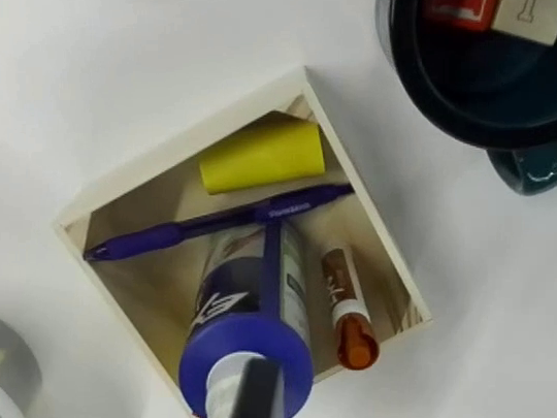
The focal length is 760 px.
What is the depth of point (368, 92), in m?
0.385
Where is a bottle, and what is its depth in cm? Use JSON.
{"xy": [250, 318], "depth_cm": 28.0}
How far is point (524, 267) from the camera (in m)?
0.428
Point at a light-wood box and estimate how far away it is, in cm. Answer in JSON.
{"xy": [154, 282], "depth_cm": 40.1}
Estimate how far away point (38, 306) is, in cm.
41.5
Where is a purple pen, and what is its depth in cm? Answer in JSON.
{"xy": [295, 202], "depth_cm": 37.5}
